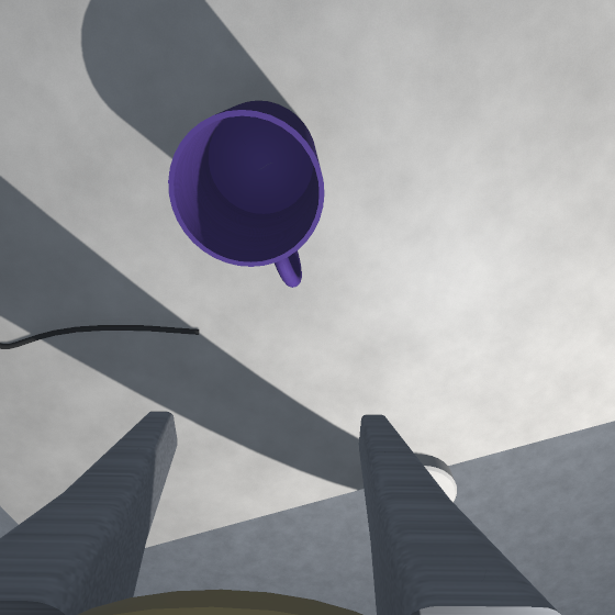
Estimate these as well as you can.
[INFO] far object the mug at (249, 187) vs the spot at pixel (134, 415): the spot at pixel (134, 415)
[INFO] Distance (the spot at pixel (590, 522), the mug at (249, 187)): 194.7 centimetres
[INFO] the spot at pixel (591, 444)/the spot at pixel (579, 107) closer to camera: the spot at pixel (579, 107)
[INFO] Distance (the spot at pixel (591, 444), the spot at pixel (571, 550)): 55.5 centimetres
